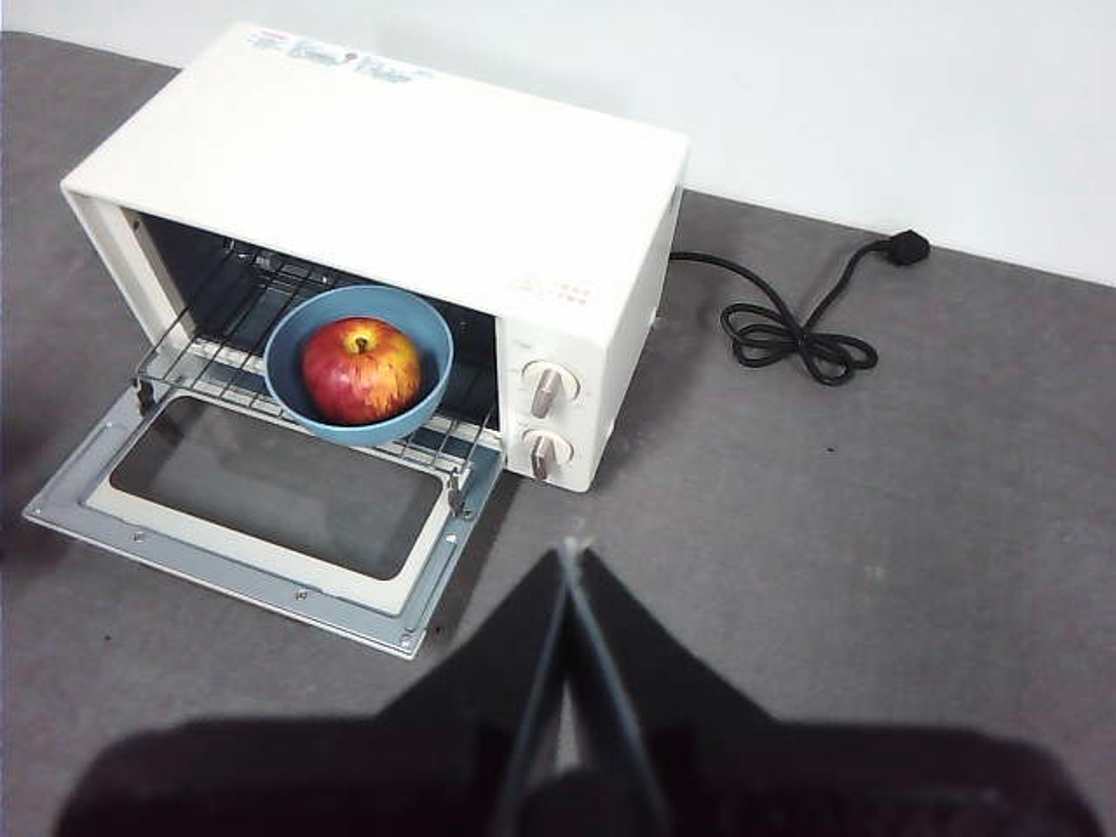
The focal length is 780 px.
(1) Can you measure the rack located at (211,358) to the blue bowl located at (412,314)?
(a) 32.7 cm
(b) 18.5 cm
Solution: b
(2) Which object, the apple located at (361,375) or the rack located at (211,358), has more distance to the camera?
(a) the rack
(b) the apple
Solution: a
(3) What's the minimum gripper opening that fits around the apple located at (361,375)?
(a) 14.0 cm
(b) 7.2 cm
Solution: b
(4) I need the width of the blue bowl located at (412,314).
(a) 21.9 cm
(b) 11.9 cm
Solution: b
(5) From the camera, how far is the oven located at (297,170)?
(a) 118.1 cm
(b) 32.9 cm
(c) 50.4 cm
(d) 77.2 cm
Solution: c
